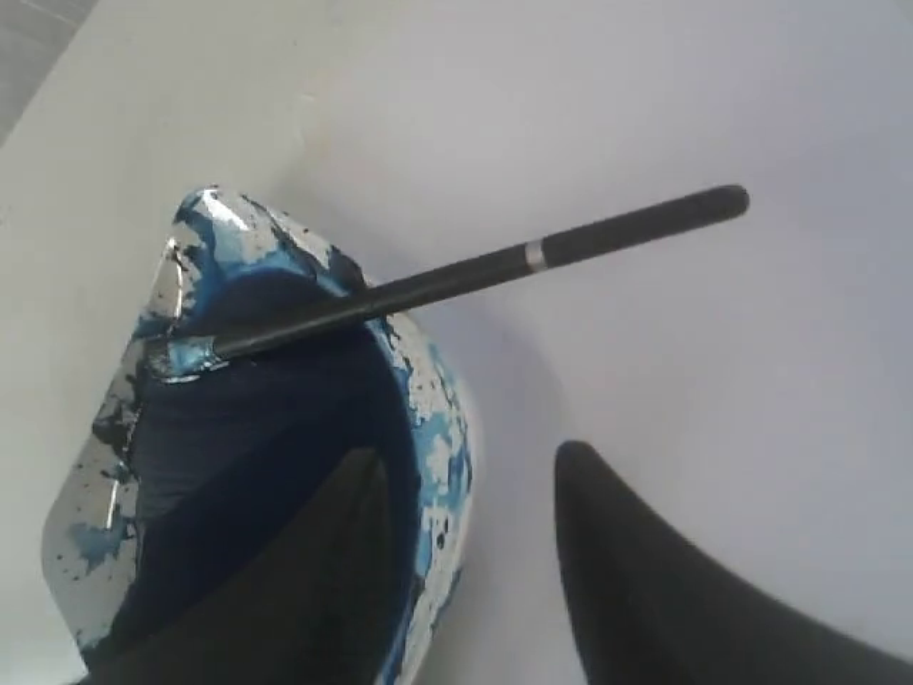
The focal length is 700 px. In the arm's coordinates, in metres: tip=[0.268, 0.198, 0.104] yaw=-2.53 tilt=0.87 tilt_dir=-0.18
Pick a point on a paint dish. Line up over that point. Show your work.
Paint dish: pixel (197, 471)
Going straight down, the gripper lands at: (689, 498)
Offset right in the picture ≈ -0.236 m
Offset up in the picture ≈ 0.003 m
Picture right, in the arm's axes = (cos(yaw), sin(yaw)) = (cos(-2.53), sin(-2.53)) = (-0.819, -0.574)
Picture up, in the arm's axes = (-sin(yaw), cos(yaw)) = (0.574, -0.819)
Move = offset right · picture right + offset up · picture up = -0.236 · (-0.819, -0.574) + 0.003 · (0.574, -0.819) = (0.195, 0.133) m
New position = tip + move = (0.268, 0.198) + (0.195, 0.133) = (0.463, 0.331) m
Distance to move = √(0.195² + 0.133²) = 0.236 m
Already lined up (within 0.02 m)? 0.236 ≥ 0.02, so no
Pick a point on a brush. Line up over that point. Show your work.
Brush: pixel (173, 357)
Going straight down, the gripper lands at: (689, 498)
Offset right in the picture ≈ -0.255 m
Offset up in the picture ≈ 0.059 m
Picture right, in the arm's axes = (cos(yaw), sin(yaw)) = (cos(-2.53), sin(-2.53)) = (-0.819, -0.574)
Picture up, in the arm's axes = (-sin(yaw), cos(yaw)) = (0.574, -0.819)
Move = offset right · picture right + offset up · picture up = -0.255 · (-0.819, -0.574) + 0.059 · (0.574, -0.819) = (0.243, 0.098) m
New position = tip + move = (0.268, 0.198) + (0.243, 0.098) = (0.511, 0.296) m
Distance to move = √(0.243² + 0.098²) = 0.262 m
Already lined up (within 0.02 m)? 0.262 ≥ 0.02, so no
